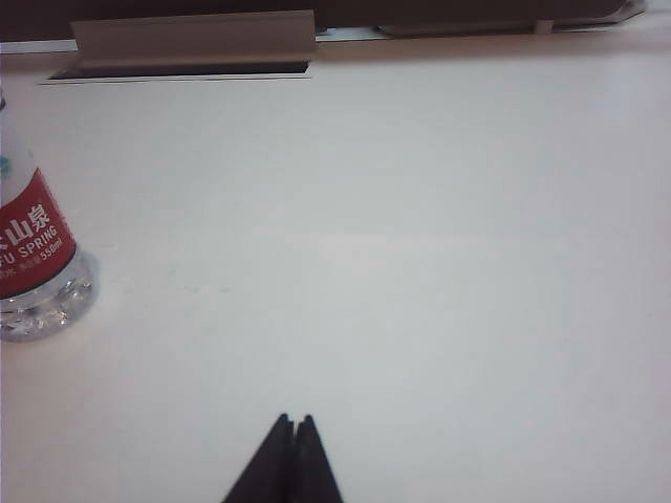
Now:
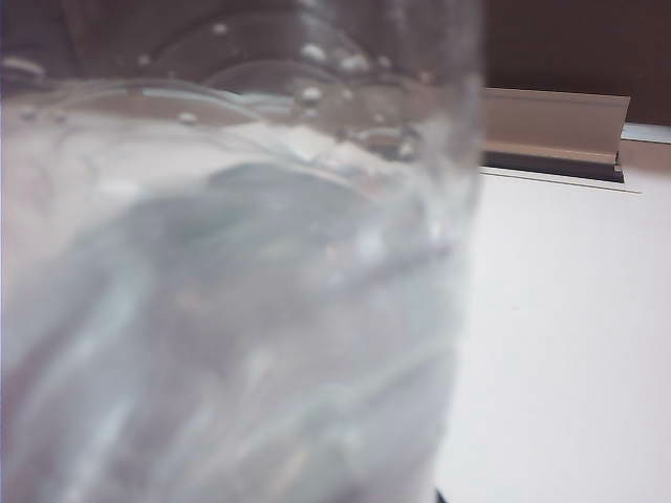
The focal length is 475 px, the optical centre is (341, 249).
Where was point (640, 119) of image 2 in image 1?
[329, 25]
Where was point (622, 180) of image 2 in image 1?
[304, 71]
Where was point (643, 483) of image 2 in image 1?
[218, 207]
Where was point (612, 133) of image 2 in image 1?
[304, 38]
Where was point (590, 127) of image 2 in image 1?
[293, 35]
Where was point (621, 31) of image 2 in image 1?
out of view
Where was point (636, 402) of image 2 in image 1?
[235, 180]
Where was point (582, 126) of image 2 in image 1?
[288, 35]
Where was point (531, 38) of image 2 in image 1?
out of view
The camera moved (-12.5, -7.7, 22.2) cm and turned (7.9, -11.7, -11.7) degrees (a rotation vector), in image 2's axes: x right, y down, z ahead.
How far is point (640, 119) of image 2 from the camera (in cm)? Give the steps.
Match in image 1: (329, 25)
Lens distortion: small
Corrected for the turn = (329, 25) rotated by (-7.9, 11.7, 11.7) degrees = (463, 108)
Shift in x = 463 - 640 = -177 px
Pixels from centre = 463 - 341 = 122 px
Depth = (focal length * move right - pixels from centre * move ahead) / shift = (475 * (-12.5) - 122 * 22.2) / (-177) = (-5937.5 - 2708.4) / (-177) = -8645.9 / (-177) = 48.8 cm
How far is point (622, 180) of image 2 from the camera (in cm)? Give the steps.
Match in image 1: (304, 71)
Lens distortion: small
Corrected for the turn = (304, 71) rotated by (-7.9, 11.7, 11.7) degrees = (430, 147)
Shift in x = 430 - 622 = -192 px
Pixels from centre = 430 - 341 = 89 px
Depth = (focal length * move right - pixels from centre * move ahead) / shift = (475 * (-12.5) - 89 * 22.2) / (-192) = (-5937.5 - 1975.8) / (-192) = -7913.3 / (-192) = 41.2 cm
